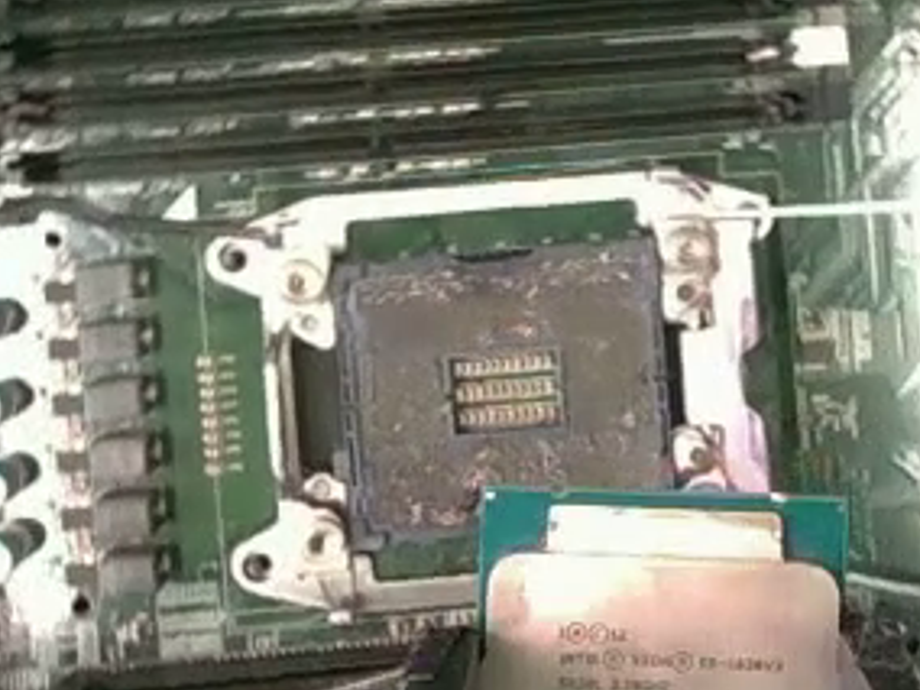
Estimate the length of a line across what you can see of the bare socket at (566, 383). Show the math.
Real size ≈ 8.6 cm
Endpoints: (266, 408), (747, 369)
Apparent size = √((747 − 266)² + (408 − 369)²) = 483 px
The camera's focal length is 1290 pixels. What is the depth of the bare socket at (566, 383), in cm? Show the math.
Distance from the camera = focal length × real size ÷ apparent size = 1290 × 8.6 ÷ 483 = 23.0 cm
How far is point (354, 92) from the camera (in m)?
0.23
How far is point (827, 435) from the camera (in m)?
0.24
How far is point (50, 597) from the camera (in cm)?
23.0
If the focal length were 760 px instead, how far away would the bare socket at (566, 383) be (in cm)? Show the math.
Distance from the camera = focal length × real size ÷ apparent size = 760 × 8.6 ÷ 483 = 13.5 cm
